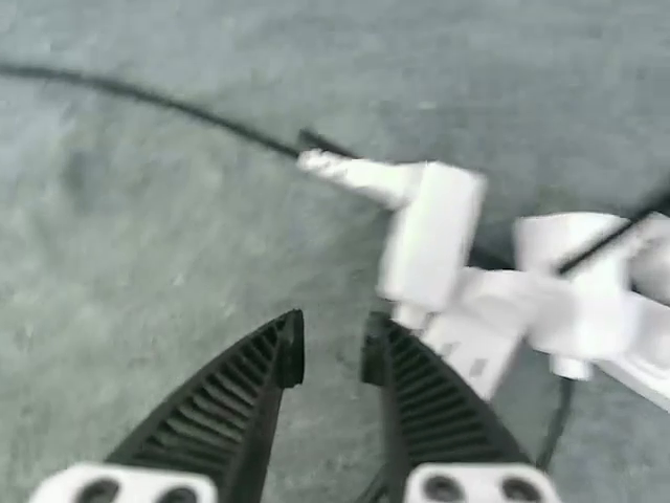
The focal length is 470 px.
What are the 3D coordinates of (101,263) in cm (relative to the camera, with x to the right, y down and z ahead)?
(-9.2, 0.4, 17.8)

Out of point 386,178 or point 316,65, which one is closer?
point 386,178

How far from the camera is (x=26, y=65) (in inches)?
7.42

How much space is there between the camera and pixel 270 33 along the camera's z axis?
199 millimetres

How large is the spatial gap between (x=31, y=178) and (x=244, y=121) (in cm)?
8.4

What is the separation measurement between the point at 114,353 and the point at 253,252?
2.45 inches

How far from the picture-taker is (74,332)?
0.570 ft

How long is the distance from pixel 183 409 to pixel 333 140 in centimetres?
13.1

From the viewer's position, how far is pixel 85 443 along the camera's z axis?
168 millimetres

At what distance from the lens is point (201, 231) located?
18.3 centimetres

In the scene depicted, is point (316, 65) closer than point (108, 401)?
No

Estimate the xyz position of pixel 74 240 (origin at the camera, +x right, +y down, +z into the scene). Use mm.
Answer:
(-102, -4, 179)

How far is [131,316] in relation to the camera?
176 millimetres

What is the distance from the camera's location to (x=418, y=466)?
0.080 metres

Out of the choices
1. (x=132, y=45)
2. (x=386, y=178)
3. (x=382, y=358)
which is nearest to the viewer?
(x=382, y=358)

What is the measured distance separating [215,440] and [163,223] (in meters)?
0.118

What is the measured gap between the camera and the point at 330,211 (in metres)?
0.189

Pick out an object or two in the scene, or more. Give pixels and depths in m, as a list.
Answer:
- white two-prong plug (429, 236): 0.159 m
